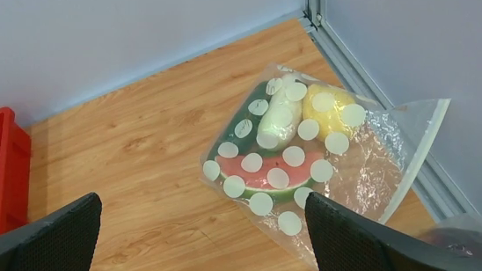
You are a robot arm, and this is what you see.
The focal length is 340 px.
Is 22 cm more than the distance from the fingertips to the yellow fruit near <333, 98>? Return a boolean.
False
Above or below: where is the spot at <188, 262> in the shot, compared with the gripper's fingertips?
Below
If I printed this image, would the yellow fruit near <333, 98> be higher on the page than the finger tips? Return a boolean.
True
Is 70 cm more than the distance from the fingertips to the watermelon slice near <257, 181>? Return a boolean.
True
